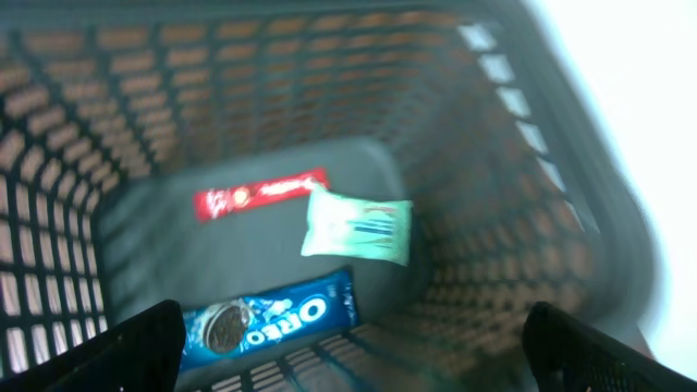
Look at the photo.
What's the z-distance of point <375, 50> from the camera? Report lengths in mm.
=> ~321 millimeters.
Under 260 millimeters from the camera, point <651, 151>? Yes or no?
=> No.
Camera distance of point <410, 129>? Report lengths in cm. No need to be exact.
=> ~43 centimeters.
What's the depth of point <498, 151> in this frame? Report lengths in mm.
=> ~336 millimeters.
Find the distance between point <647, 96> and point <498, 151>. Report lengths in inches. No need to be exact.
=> ~12 inches.
